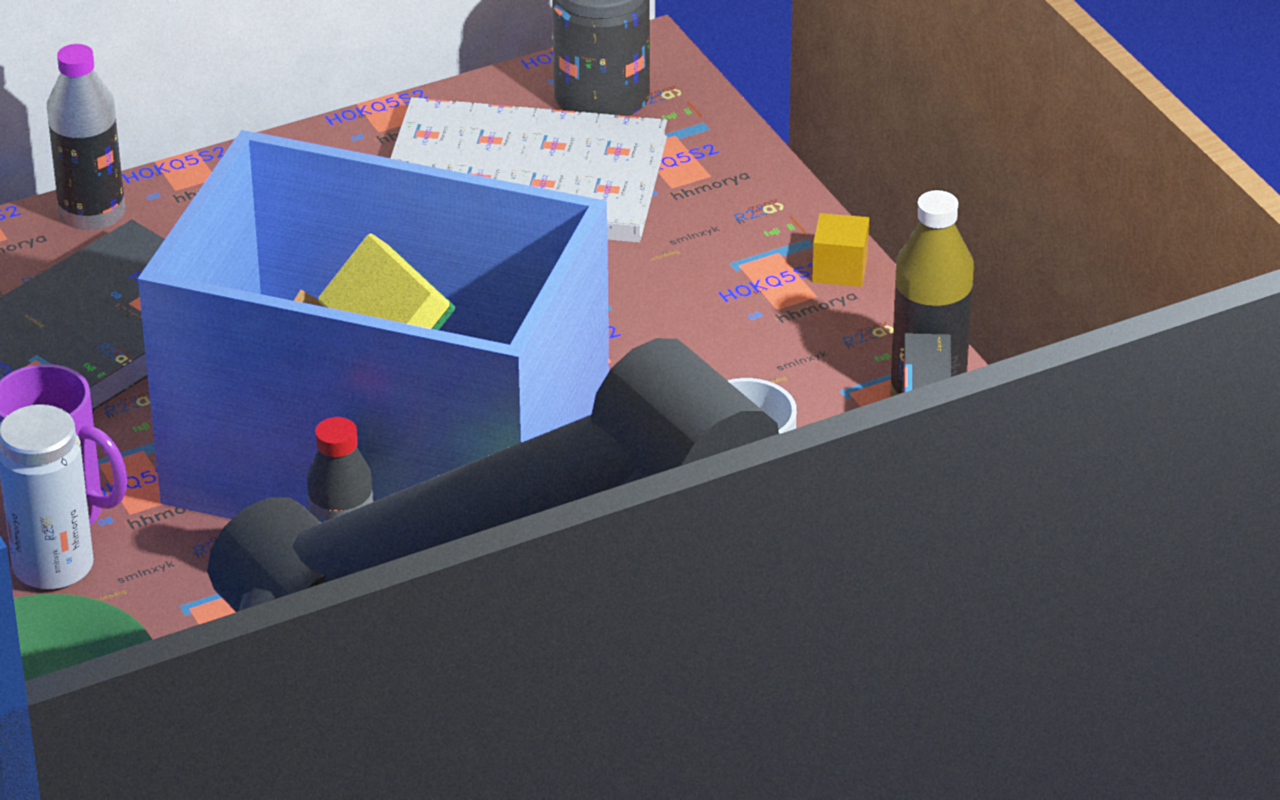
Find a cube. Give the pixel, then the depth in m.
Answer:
[840, 250], 3.403 m

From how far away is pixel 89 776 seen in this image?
240.8 centimetres

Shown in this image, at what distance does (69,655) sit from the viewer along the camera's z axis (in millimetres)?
3073

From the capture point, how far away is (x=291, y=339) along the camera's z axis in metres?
3.062

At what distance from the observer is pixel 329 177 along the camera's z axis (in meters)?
3.208

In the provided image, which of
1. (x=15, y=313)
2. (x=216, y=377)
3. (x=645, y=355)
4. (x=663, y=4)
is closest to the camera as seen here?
(x=645, y=355)

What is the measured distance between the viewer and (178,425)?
124.19 inches

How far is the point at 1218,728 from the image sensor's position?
2886 mm

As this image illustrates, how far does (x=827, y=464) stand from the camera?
254.6 centimetres

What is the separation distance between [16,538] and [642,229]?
25.66 inches

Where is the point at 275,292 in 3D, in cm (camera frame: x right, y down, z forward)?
(-29.0, -8.6, 330.0)

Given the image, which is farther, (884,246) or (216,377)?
(884,246)

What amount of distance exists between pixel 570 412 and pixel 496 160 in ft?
1.409

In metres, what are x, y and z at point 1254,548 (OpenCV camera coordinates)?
(0.414, 0.100, 2.789)

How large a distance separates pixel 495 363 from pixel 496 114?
615 mm

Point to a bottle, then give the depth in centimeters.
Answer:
(84,143), 343.2 centimeters

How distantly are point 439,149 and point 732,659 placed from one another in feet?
3.400

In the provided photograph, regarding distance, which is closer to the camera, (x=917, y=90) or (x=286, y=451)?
(x=286, y=451)

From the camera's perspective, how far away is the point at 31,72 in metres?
3.513
